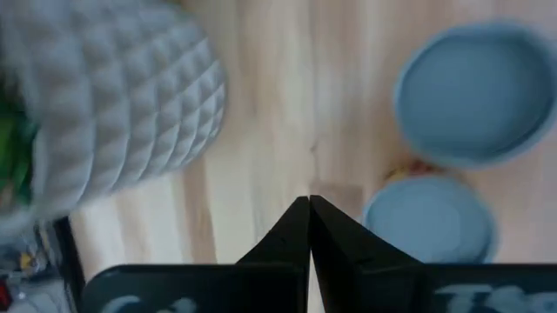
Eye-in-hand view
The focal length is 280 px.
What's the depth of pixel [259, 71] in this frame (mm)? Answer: Close to 200 millimeters.
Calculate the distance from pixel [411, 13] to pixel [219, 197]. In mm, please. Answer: Close to 192 millimeters.
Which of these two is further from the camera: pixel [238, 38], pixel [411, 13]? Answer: Pixel [238, 38] is the more distant one.
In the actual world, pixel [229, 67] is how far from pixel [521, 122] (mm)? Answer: It comes to 177 millimeters.
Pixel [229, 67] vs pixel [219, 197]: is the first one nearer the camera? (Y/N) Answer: Y
